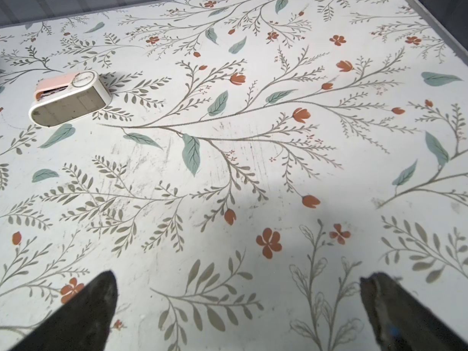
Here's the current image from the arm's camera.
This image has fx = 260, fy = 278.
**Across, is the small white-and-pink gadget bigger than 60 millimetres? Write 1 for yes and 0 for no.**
0

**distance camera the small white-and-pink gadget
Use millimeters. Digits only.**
228

